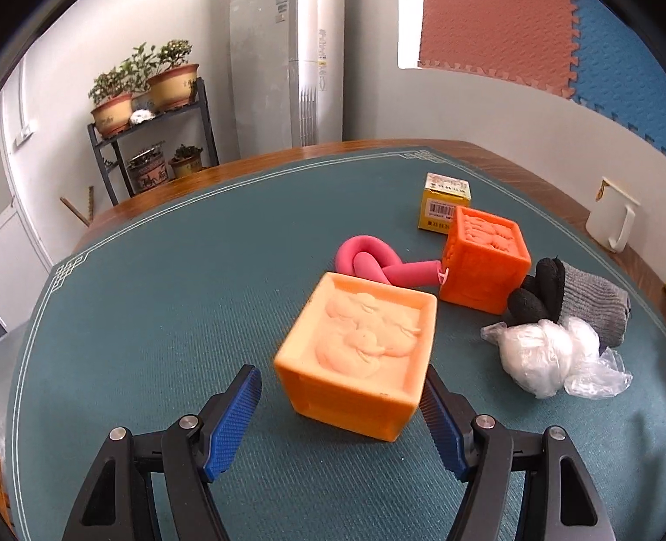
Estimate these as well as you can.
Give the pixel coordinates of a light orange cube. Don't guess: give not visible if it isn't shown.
(x=364, y=340)

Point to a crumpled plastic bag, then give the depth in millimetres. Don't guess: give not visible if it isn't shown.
(x=550, y=357), 101 mm

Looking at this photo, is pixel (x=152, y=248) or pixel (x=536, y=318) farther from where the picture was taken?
pixel (x=152, y=248)

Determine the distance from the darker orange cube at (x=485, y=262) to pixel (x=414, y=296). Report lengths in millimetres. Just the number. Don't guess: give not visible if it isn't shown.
73

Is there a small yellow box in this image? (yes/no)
Yes.

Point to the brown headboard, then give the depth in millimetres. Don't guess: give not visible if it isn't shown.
not visible

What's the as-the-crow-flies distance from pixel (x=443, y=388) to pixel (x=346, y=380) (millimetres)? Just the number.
38

